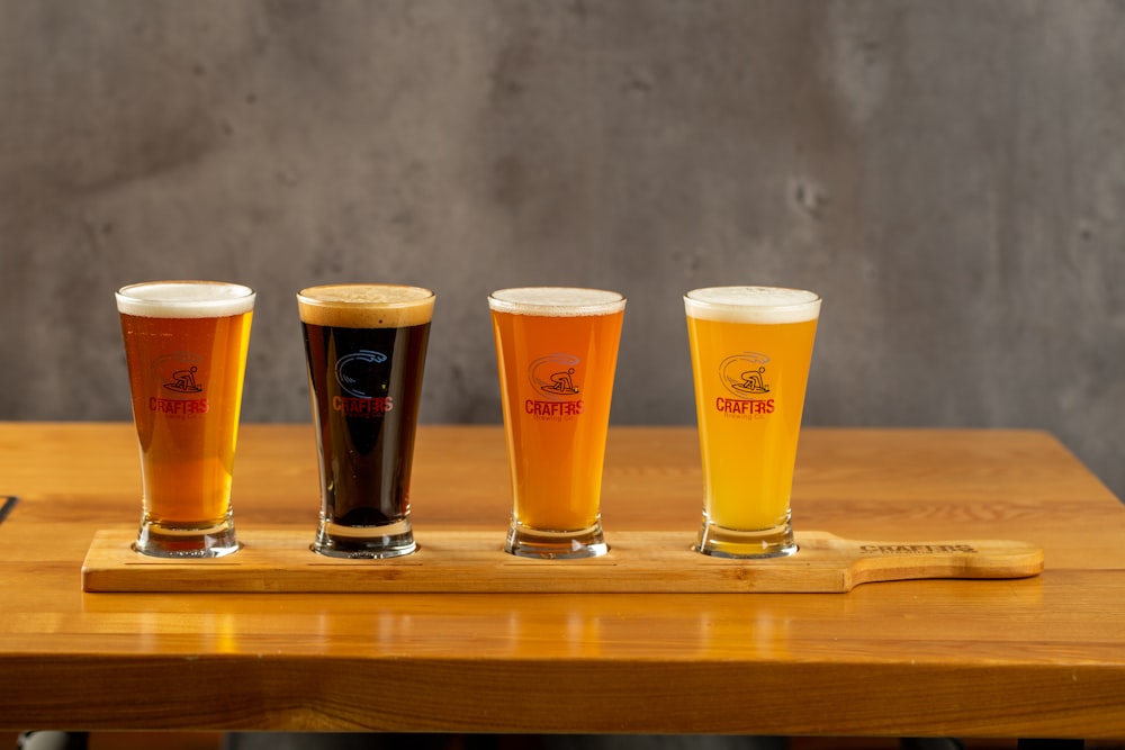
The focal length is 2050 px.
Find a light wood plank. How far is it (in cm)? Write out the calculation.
Position in the image: (555, 577)
Endpoints: (82, 570), (1041, 563)
Size in pixels = √((1041 - 82)² + (570 - 563)²) = 959 px
Physical size ≈ 42.9 cm
Depth = focal length · physical size / size in pixels = 2050 · 42.9 / 959 = 91.7 cm
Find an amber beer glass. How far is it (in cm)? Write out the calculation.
Position in the image: (187, 409)
Endpoints: (185, 281), (187, 556)
Size in pixels = √((187 - 185)² + (556 - 281)²) = 275 px
Physical size ≈ 12.2 cm
Depth = focal length · physical size / size in pixels = 2050 · 12.2 / 275 = 90.9 cm
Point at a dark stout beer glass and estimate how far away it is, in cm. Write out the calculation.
Position in the image: (365, 410)
Endpoints: (365, 285), (365, 557)
Size in pixels = 557 - 285 = 272 px
Physical size ≈ 12.1 cm
Depth = focal length · physical size / size in pixels = 2050 · 12.1 / 272 = 91.2 cm
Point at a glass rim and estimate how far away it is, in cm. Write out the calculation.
Position in the image: (752, 303)
Endpoints: (684, 296), (821, 299)
Size in pixels = √((821 - 684)² + (299 - 296)²) = 137 px
Physical size ≈ 6.2 cm
Depth = focal length · physical size / size in pixels = 2050 · 6.2 / 137 = 92.8 cm
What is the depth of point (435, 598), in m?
0.90
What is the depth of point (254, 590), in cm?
90.4
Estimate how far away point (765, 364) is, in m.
0.91
